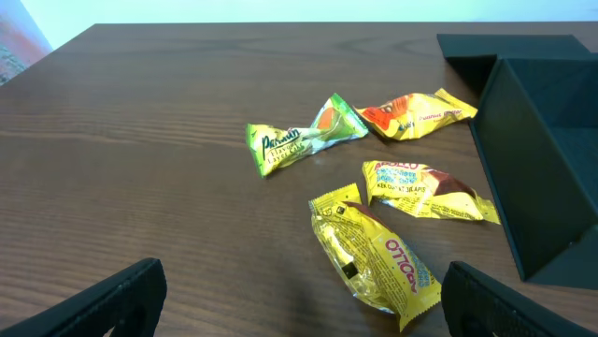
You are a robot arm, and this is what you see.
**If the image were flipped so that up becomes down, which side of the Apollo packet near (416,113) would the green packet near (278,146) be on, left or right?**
left

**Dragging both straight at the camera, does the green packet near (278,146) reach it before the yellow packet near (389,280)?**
no

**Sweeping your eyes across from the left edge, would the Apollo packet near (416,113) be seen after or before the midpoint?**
after

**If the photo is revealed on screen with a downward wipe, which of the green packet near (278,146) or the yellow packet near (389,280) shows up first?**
the green packet

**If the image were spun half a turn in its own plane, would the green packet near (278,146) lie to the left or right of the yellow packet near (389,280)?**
right

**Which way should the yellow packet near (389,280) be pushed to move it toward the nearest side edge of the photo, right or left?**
right

